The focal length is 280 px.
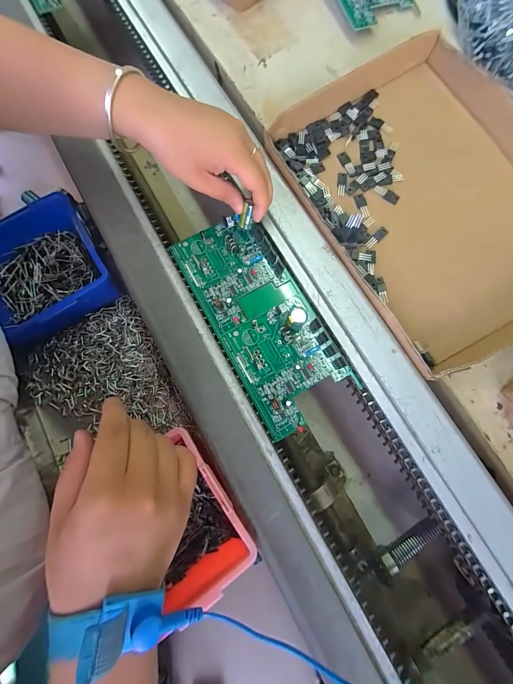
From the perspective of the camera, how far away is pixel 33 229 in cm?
30.5

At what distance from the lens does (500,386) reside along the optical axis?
269 mm

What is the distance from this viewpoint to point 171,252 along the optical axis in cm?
29.3

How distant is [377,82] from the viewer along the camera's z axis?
0.30 meters

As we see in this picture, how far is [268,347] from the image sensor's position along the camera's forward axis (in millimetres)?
271

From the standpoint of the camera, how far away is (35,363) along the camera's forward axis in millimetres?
322

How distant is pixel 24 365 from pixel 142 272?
0.17m

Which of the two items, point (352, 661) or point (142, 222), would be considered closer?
point (352, 661)

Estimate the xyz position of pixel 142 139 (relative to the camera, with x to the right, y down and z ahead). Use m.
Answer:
(-0.092, -0.166, 0.223)

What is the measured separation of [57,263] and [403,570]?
521 millimetres

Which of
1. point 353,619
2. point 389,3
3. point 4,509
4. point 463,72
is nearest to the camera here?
point 4,509

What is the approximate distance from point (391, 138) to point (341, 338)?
0.24 m

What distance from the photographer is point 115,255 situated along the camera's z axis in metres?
0.28

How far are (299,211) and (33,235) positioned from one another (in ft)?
0.94

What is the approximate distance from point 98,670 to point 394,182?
42.3cm

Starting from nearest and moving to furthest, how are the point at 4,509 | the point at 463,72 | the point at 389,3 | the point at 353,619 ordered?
the point at 4,509
the point at 353,619
the point at 463,72
the point at 389,3

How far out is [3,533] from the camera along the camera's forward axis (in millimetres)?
201

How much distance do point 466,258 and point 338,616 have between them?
0.34 metres

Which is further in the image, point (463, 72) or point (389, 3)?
point (389, 3)

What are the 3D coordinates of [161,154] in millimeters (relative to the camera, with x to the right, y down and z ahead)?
(-78, -157, 228)

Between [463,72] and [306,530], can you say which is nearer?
[306,530]

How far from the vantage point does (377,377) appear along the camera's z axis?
0.834 ft

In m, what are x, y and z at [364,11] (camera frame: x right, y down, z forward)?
(0.137, -0.415, 0.321)
